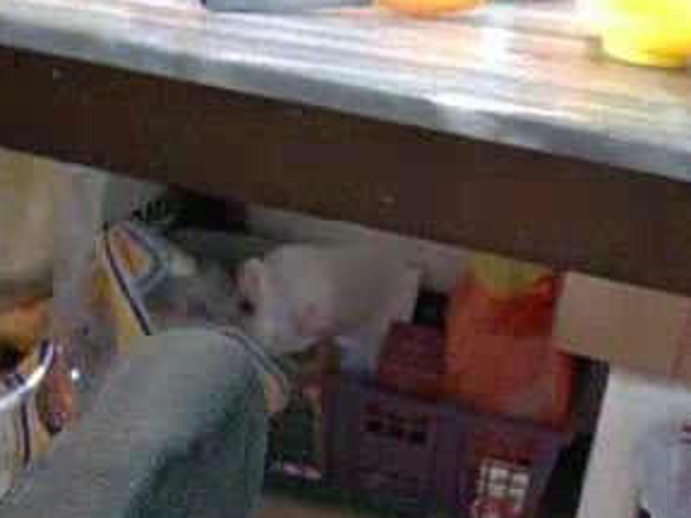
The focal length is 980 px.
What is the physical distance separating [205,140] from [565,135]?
209 millimetres

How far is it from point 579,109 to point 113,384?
0.443m

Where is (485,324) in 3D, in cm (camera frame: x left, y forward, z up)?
(-15.9, 109.6, -7.4)

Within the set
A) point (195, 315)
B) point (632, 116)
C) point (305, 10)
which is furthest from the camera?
point (195, 315)

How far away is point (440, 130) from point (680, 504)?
525 millimetres

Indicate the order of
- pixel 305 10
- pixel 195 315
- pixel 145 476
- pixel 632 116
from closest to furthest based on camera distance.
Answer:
pixel 145 476, pixel 632 116, pixel 305 10, pixel 195 315

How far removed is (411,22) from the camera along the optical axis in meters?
0.632

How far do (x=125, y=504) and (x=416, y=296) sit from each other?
121.5 cm

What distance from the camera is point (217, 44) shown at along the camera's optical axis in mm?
545

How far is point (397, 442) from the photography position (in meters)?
1.158

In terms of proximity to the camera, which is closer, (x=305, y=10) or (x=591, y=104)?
(x=591, y=104)

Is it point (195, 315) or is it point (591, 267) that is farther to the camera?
point (195, 315)

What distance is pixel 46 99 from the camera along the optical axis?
60.4 cm

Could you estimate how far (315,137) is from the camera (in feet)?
1.816

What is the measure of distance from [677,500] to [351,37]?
21.73 inches

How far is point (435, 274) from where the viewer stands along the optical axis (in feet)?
4.193

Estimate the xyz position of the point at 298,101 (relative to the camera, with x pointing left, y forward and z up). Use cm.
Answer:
(2.2, 52.4, 8.0)

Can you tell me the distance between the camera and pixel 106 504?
71mm

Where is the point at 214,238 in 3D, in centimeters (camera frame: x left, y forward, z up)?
(14.8, 120.5, 2.3)

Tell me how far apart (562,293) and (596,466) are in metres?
0.204

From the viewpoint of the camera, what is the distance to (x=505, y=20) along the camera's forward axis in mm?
663

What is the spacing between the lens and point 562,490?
3.772 feet
